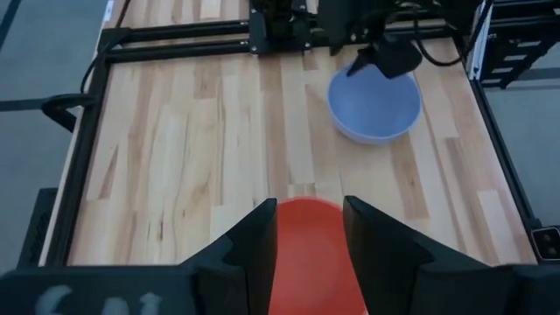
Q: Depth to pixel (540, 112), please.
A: 143.3 cm
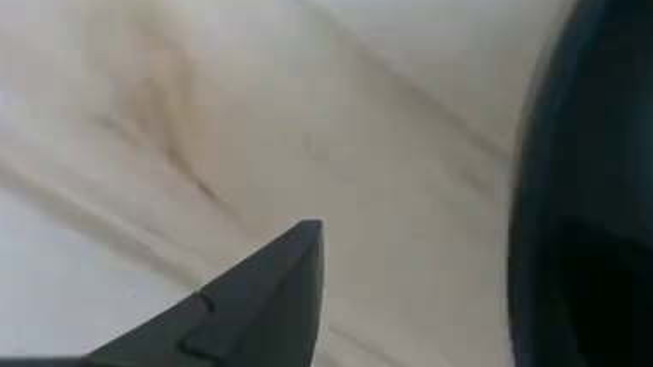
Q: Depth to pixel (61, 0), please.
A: 12.7 cm
